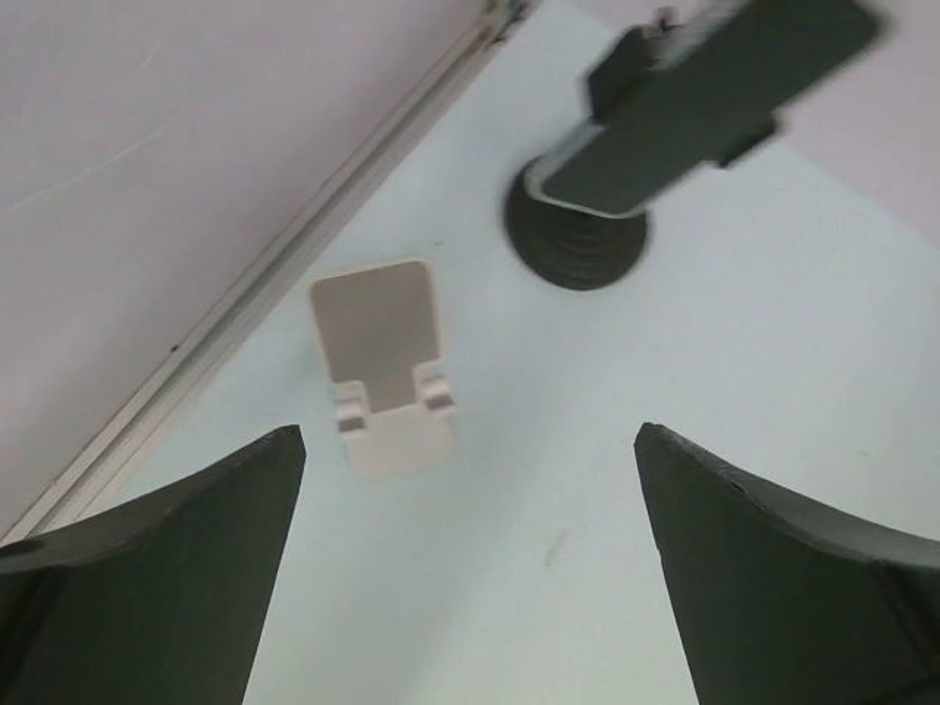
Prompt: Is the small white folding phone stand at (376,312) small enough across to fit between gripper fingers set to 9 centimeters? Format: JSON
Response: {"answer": true}

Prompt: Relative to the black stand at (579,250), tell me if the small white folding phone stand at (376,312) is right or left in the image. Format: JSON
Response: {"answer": "left"}

